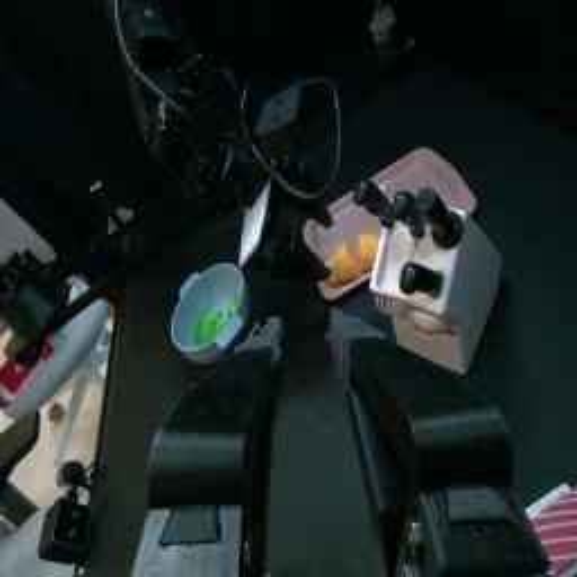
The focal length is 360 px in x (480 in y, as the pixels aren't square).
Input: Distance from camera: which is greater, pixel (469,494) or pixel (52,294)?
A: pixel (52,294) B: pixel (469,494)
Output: A
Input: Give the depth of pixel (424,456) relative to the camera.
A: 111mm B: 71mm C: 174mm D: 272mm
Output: B
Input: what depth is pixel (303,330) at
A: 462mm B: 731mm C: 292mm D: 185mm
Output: A
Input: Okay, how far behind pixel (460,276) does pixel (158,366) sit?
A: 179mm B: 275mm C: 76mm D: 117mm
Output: B
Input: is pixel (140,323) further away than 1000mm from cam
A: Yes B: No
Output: B
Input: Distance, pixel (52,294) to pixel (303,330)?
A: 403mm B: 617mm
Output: B
